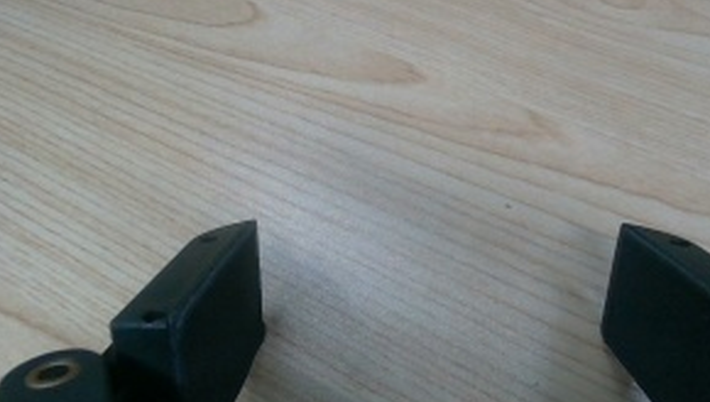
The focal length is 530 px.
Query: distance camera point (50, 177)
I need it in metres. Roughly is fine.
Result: 0.13 metres.
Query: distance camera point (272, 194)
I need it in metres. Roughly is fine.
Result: 0.12 metres.
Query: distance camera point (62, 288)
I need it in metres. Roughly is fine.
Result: 0.11 metres.
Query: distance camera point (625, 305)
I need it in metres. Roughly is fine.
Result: 0.08 metres.
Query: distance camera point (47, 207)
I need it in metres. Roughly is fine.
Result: 0.12 metres.
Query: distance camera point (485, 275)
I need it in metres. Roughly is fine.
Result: 0.11 metres.
